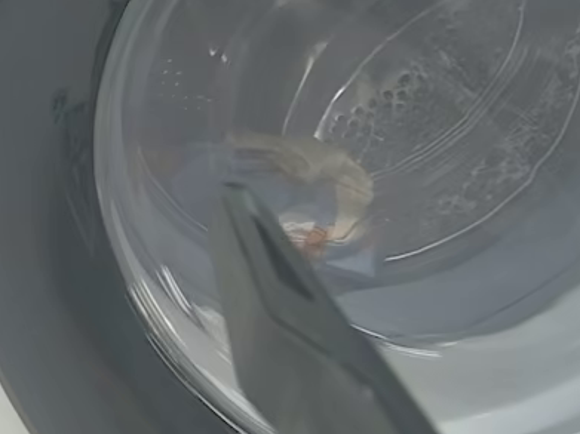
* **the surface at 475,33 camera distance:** 45.8cm
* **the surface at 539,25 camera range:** 45.3cm
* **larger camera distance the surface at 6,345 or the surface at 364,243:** the surface at 364,243
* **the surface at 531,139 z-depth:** 49.3cm
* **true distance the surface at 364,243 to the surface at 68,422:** 23.2cm
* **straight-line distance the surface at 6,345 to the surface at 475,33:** 33.9cm
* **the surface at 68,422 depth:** 44.2cm
